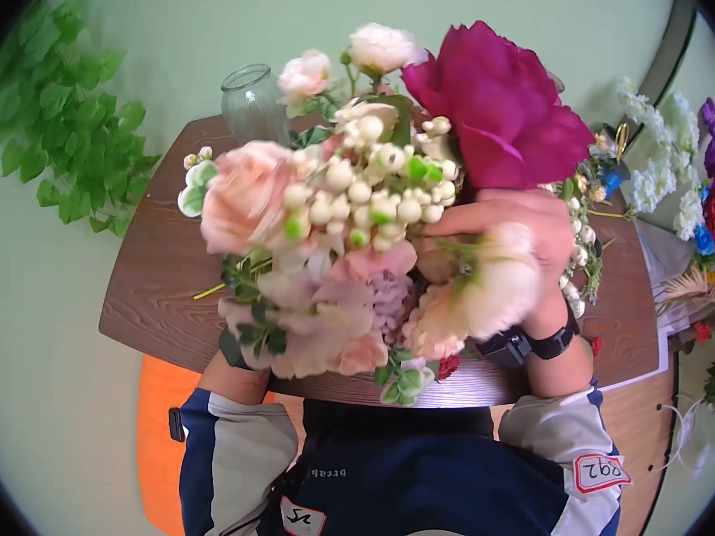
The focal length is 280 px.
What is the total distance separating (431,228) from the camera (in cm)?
14.2

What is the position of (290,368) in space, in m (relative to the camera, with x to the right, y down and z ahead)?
(-0.038, 0.057, 0.144)

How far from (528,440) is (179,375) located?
834 mm

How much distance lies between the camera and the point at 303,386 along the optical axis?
32.5 cm

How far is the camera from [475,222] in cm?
12.6

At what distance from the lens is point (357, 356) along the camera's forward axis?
6.03 inches

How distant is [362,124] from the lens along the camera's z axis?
0.10 m

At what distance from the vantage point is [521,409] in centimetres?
27.1

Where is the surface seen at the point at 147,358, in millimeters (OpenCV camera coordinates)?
(-669, 290, 645)

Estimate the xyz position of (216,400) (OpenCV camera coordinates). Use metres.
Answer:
(-0.166, 0.155, 0.262)

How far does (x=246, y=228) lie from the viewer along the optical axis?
4.32 inches

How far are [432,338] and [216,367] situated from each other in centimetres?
27.0

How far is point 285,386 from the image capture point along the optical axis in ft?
1.05

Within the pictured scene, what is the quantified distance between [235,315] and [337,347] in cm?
5.5

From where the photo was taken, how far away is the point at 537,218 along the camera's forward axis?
0.12 m
